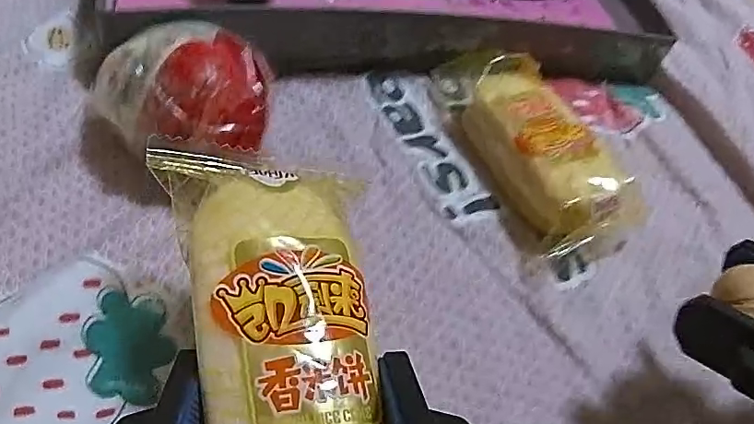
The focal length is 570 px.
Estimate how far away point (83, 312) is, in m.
0.15
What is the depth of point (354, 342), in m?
0.11
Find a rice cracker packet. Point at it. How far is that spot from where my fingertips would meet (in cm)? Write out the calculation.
Where the fingertips would meet: at (297, 368), depth ≈ 13.1 cm
Rice cracker packet: at (284, 343), depth ≈ 10.8 cm
Ahead = object depth - fingertip depth = 10.8 - 13.1 = -2.3 cm
Right of the fingertips ≈ -0.2 cm
Down from the fingertips ≈ -1.1 cm
Straight-line distance = √(ahead² + right² + down²) = √((-2.3)² + (-0.2)² + (-1.1)²) = 2.6 cm
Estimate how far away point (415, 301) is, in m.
0.18
